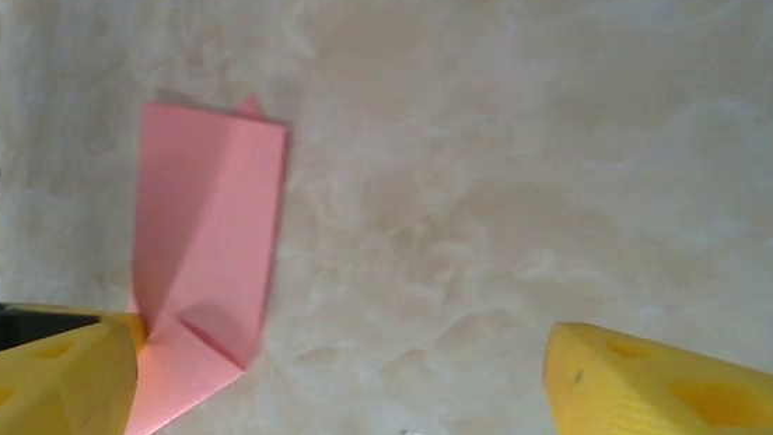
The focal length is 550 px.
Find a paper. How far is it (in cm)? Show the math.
Location: (203, 223)
Opposite edges: (198, 403), (216, 110)
Apparent size = √((216 − 198)² + (403 − 110)²) = 294 px
Physical size ≈ 13.6 cm
Distance from the camera = focal length × physical size ÷ apparent size = 550 × 13.6 ÷ 294 = 25.4 cm
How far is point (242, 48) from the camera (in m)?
0.242
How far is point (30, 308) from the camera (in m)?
0.238
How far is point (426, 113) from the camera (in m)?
0.183
